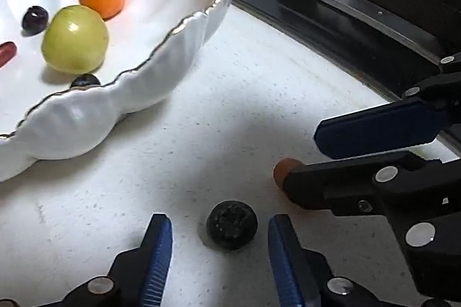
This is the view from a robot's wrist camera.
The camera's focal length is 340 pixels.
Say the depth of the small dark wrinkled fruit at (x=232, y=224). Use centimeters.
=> ~13.9 cm.
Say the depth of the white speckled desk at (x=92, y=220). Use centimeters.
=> ~15.9 cm.
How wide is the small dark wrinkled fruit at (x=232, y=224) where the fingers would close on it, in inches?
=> ~0.9 in.
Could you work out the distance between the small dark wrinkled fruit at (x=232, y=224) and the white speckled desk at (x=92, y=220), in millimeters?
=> ~72 mm.
